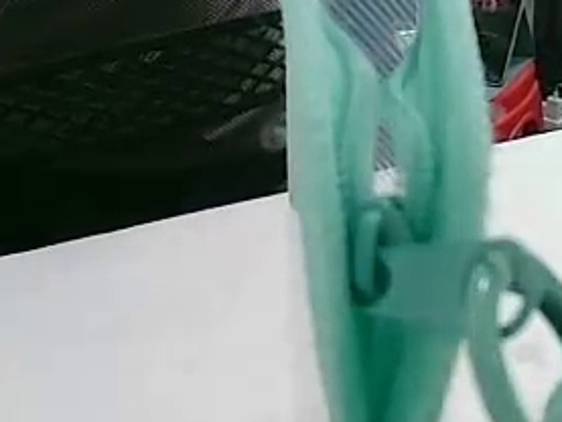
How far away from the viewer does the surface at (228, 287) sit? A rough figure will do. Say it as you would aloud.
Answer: four hundred forty-eight millimetres
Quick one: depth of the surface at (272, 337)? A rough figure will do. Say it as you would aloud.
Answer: four hundred nine millimetres
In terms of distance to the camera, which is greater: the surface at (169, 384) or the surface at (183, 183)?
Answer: the surface at (183, 183)
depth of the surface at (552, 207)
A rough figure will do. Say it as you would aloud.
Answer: four hundred seventy-seven millimetres
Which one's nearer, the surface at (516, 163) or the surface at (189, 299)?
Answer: the surface at (189, 299)
